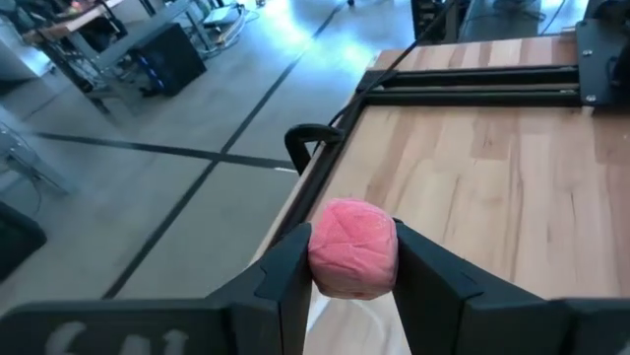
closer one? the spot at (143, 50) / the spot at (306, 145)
The spot at (306, 145).
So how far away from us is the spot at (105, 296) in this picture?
1.601 m.
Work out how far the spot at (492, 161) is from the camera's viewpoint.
0.401 m.
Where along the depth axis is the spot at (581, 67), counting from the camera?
0.429 m.
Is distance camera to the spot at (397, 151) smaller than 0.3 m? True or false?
False.
